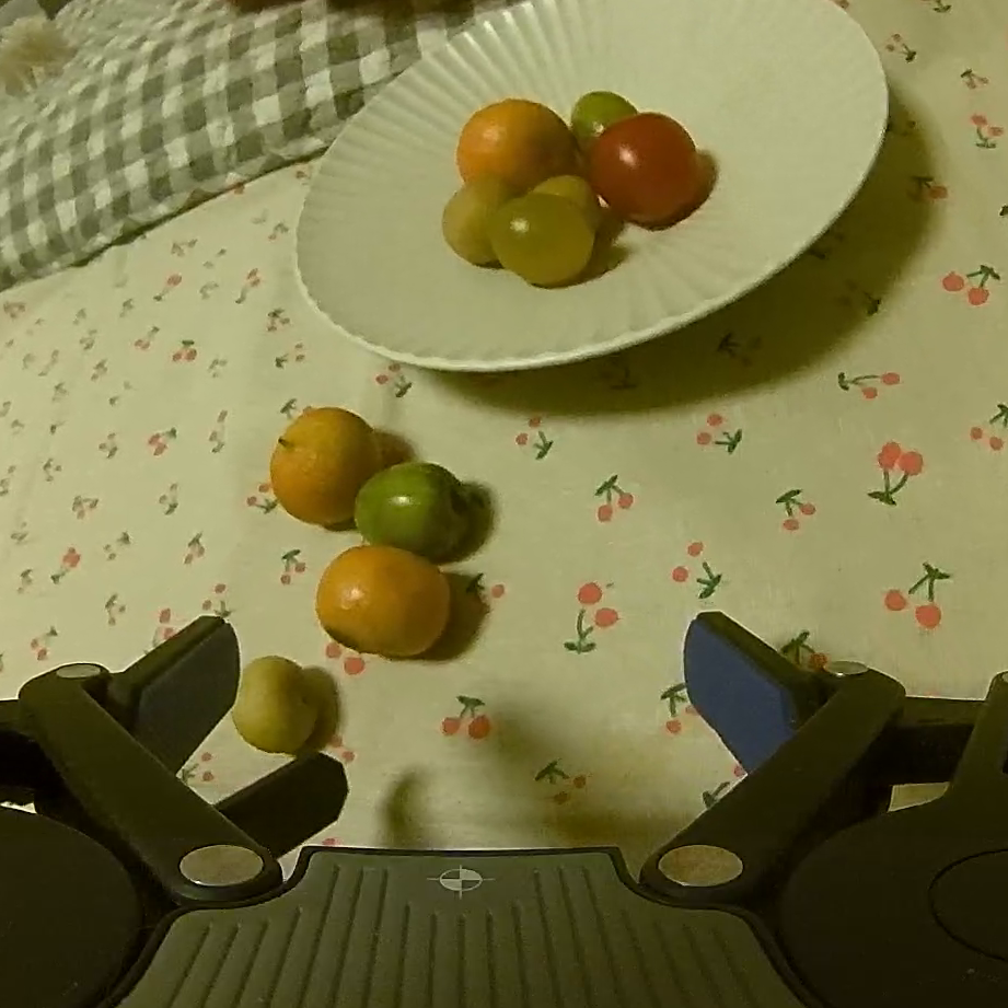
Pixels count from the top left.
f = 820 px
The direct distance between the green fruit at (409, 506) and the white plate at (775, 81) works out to 18.9 centimetres.
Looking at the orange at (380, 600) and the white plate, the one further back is the white plate.
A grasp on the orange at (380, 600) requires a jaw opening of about 3.5 centimetres.
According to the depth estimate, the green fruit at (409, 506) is 22.0 centimetres from the camera.
